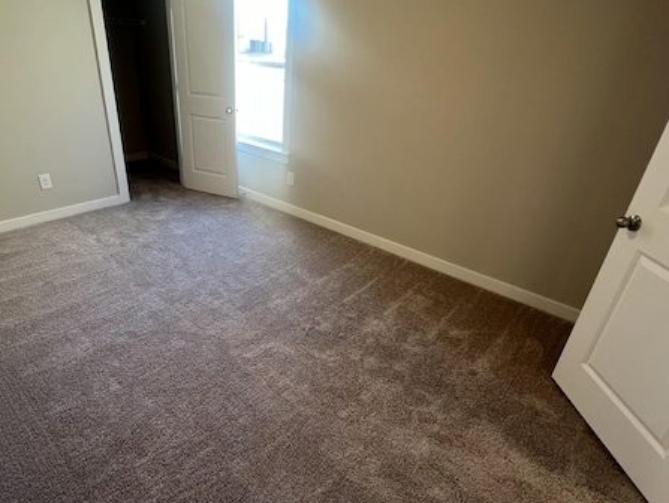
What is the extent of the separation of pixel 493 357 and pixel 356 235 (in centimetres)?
152

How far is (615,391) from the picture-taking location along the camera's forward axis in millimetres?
1715

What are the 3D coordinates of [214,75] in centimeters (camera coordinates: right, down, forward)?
(-111, -160, 351)

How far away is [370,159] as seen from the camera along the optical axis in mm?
3106

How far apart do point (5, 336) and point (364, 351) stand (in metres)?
1.90

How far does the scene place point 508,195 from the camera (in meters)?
2.63

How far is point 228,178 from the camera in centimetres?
386

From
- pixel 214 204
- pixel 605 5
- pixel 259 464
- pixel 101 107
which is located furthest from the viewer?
pixel 214 204

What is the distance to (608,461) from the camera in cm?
170

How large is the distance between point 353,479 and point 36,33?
3.53 metres

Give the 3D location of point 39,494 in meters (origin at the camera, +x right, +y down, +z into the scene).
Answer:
(-1.03, 0.85, 1.24)

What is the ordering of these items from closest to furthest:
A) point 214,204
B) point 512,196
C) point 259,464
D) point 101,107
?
point 259,464, point 512,196, point 101,107, point 214,204

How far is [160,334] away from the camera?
2.03 m

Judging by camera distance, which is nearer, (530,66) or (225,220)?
(530,66)

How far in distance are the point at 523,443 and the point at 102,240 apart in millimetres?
2971

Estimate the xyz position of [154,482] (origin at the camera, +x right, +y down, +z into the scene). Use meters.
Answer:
(-0.65, 0.83, 1.34)

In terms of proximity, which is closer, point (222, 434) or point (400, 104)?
point (222, 434)

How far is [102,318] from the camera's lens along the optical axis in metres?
2.09

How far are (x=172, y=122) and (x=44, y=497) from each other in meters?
4.01

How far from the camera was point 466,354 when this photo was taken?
2.19 metres

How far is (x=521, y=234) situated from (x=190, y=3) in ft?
10.7

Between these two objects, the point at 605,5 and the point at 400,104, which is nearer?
the point at 605,5

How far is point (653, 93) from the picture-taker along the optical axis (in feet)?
6.88
